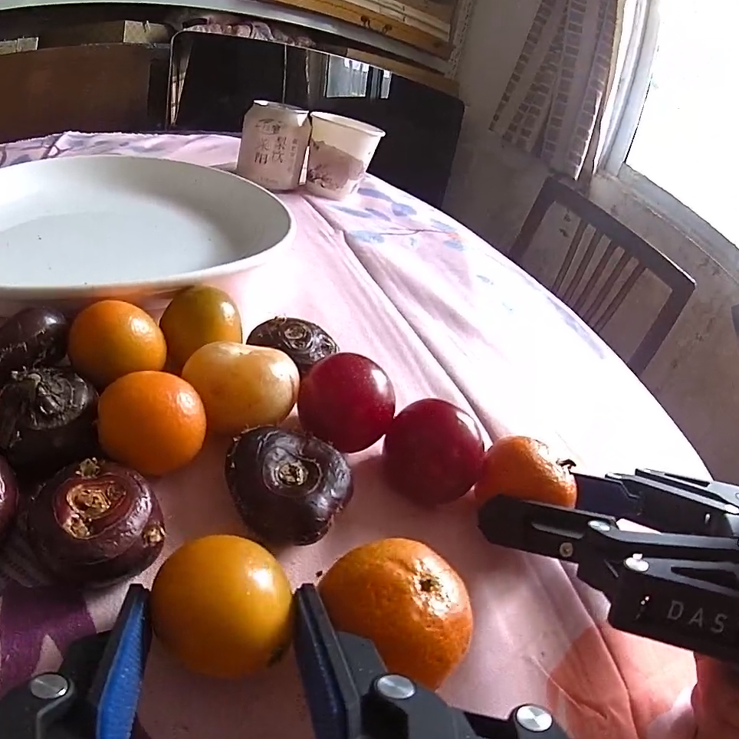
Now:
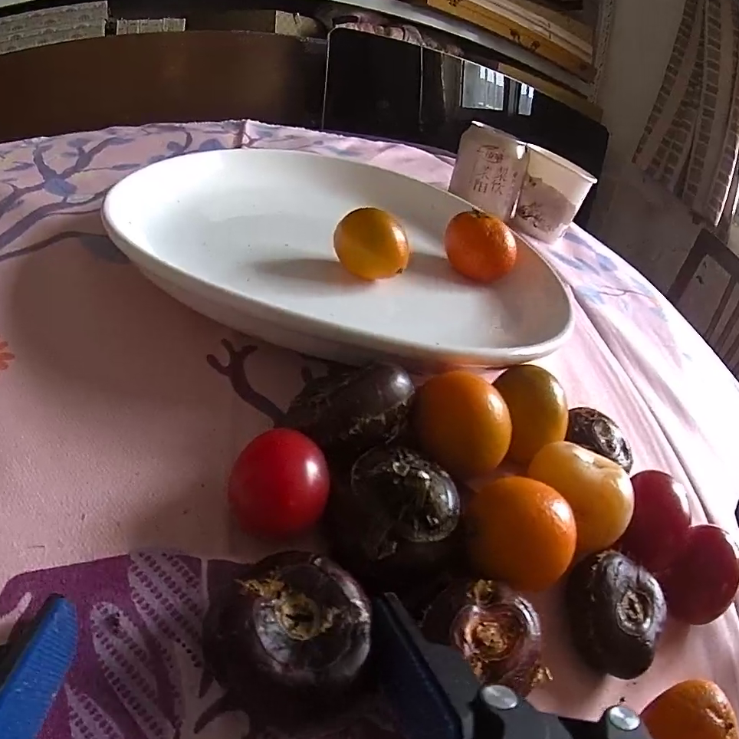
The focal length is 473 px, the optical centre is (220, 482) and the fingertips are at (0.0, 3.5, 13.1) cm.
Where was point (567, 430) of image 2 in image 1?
[247, 335]
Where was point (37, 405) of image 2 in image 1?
out of view
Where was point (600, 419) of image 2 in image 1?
[295, 324]
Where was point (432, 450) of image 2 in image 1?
[79, 365]
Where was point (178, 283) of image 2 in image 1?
out of view
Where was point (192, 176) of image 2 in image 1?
out of view
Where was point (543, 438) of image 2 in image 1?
[200, 342]
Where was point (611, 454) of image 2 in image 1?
[298, 350]
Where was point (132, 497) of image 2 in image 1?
out of view
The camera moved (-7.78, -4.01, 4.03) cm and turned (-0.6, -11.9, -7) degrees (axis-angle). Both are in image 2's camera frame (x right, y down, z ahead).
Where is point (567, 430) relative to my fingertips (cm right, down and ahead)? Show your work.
Match in image 1: (247, 335)
Lens distortion: too large to triangulate
Estimated depth: about 15.3 cm
Right of the camera: about 14.1 cm
Down from the camera: about -2.1 cm
Offset = (right, down, depth) - fingertips = (14.1, -2.1, 15.3) - (0.0, 3.5, 13.1) = (14.1, -5.6, 2.2) cm
Would closing now pinch that exact spot? no
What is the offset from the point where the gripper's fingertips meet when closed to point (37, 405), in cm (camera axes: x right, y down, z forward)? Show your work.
Match in image 1: out of view, so can't triangulate
Estimated depth: about 16.5 cm
Right of the camera: about -6.8 cm
Down from the camera: about -2.9 cm
Offset = (right, down, depth) - fingertips = (-6.8, -2.9, 16.5) - (0.0, 3.5, 13.1) = (-6.8, -6.4, 3.4) cm
Would closing now pinch that exact spot? no
